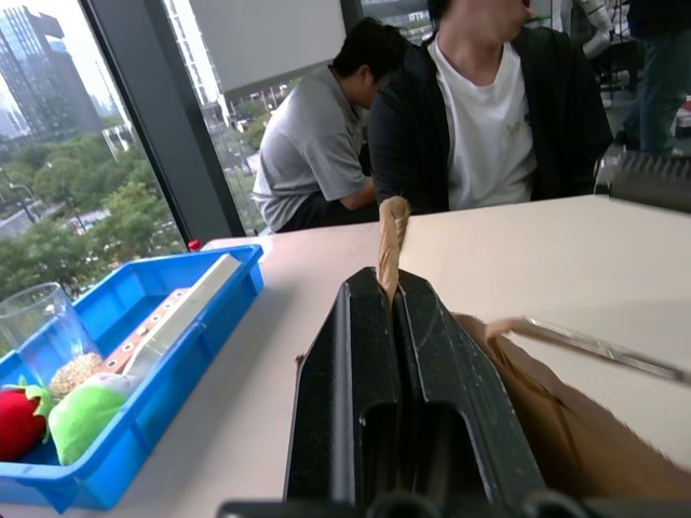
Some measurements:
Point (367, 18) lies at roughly 102.5 centimetres from the camera.
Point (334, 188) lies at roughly 105.8 centimetres from the camera.
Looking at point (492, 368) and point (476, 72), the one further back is point (476, 72).
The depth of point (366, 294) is 7.8 centimetres.
